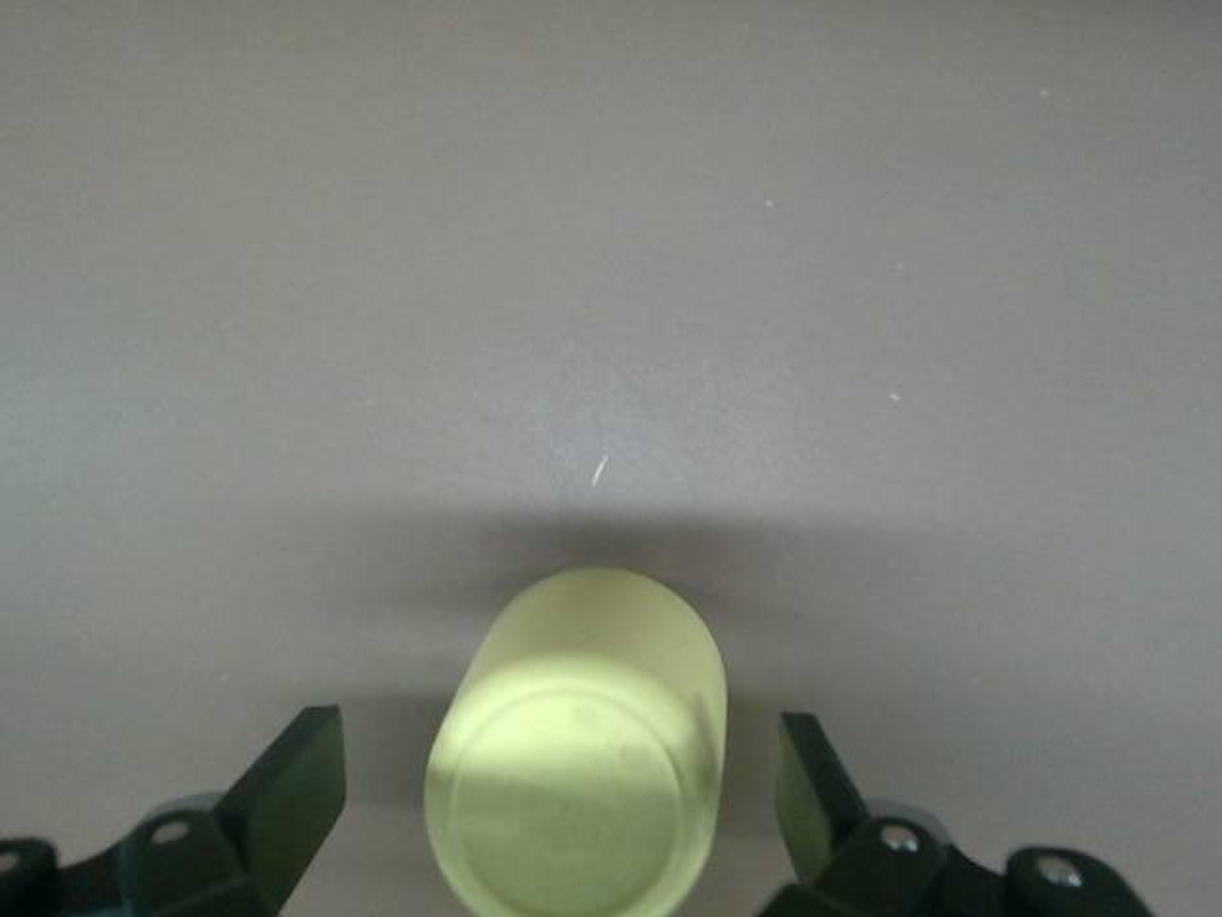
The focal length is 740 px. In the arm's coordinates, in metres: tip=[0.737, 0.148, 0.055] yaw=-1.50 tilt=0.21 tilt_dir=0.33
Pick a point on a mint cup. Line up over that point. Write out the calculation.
Mint cup: pixel (575, 763)
Going straight down, the gripper lands at: (567, 730)
Offset right in the image ≈ 0.004 m
Offset up in the image ≈ 0.002 m
Image right, in the arm's axes = (cos(yaw), sin(yaw)) = (cos(-1.50), sin(-1.50)) = (0.071, -0.997)
Image up, in the arm's axes = (-sin(yaw), cos(yaw)) = (0.997, 0.071)
Move = offset right × image right + offset up × image up = 0.004 × (0.071, -0.997) + 0.002 × (0.997, 0.071) = (0.002, -0.004) m
Goal = tip + move = (0.737, 0.148) + (0.002, -0.004) = (0.739, 0.144) m
Length of the move = √(0.002² + (-0.004)²) = 0.004 m
Already lined up (within 0.02 m)? 0.004 < 0.02, so yes
